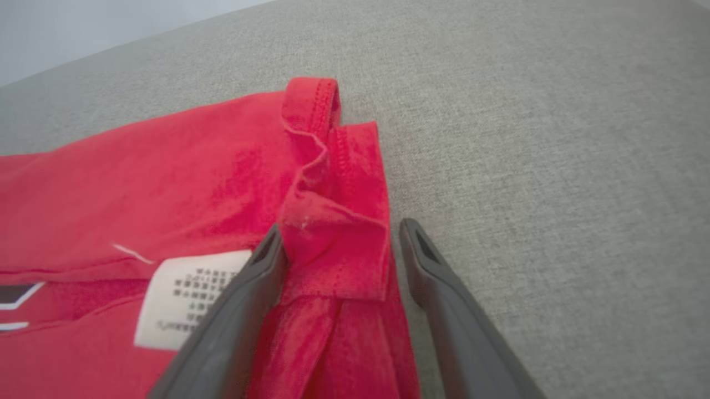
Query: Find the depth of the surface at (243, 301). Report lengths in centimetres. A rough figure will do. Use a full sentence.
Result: From where the picture was taken, the surface at (243, 301) is about 7 cm away.
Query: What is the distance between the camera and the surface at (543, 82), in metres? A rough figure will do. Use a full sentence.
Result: The surface at (543, 82) has a depth from the camera of 0.13 m.
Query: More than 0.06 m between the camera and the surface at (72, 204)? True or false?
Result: true
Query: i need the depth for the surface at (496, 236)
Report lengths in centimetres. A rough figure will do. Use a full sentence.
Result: The depth of the surface at (496, 236) is 9 cm.
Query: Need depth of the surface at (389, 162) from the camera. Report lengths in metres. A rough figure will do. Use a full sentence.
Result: The distance between the lens and the surface at (389, 162) is 0.12 m.
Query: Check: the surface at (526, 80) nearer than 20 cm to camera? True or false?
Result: true
